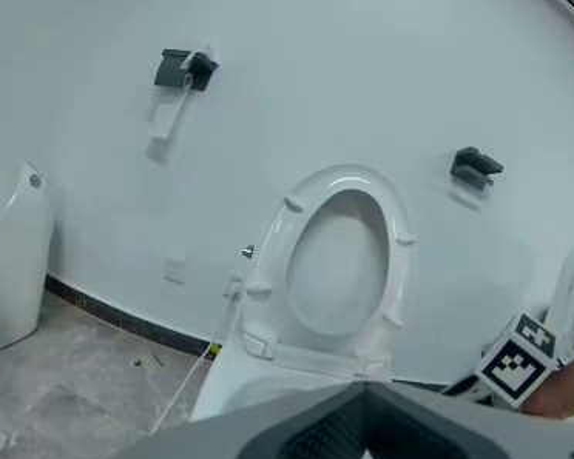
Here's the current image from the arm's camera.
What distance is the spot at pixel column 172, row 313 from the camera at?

Approx. 0.933 m.

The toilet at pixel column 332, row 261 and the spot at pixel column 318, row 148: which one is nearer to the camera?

The toilet at pixel column 332, row 261.

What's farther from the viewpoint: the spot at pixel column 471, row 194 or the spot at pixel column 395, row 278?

The spot at pixel column 471, row 194.

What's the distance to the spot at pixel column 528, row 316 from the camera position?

Approx. 0.158 m.

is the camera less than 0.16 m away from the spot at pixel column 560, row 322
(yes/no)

No.

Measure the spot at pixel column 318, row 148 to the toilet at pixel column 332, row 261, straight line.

Approx. 0.459 m.

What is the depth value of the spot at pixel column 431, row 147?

Approx. 0.757 m.

